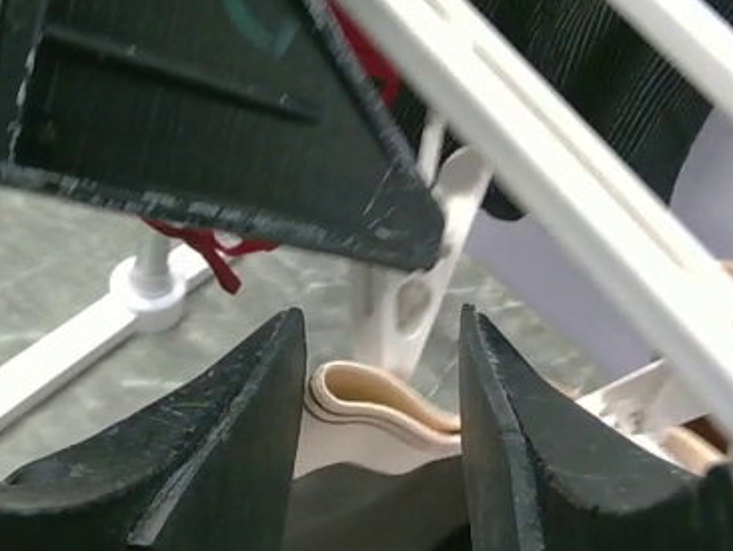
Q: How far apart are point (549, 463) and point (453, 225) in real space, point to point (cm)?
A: About 9.3cm apart.
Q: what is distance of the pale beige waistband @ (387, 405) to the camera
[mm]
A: Roughly 164mm from the viewpoint.
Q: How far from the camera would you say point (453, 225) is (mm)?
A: Close to 165mm.
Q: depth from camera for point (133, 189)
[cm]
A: The depth is 12.9cm.
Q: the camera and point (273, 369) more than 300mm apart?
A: no
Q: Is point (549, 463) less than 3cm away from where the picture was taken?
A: no
